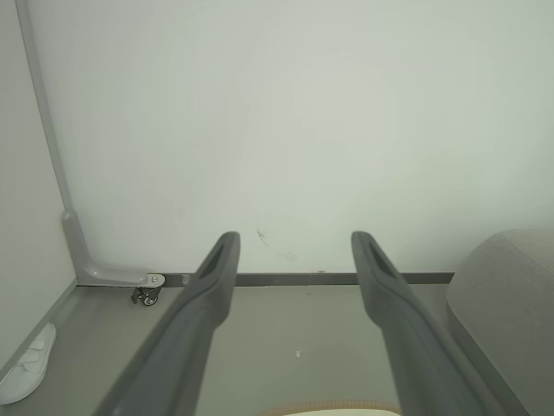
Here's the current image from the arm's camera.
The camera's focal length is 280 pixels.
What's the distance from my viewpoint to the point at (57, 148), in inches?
24.6
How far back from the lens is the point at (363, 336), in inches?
27.8
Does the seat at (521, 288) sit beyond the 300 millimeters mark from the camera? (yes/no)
yes
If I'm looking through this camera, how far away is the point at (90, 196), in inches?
27.0
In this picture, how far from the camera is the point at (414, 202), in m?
0.749
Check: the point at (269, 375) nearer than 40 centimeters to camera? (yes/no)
no
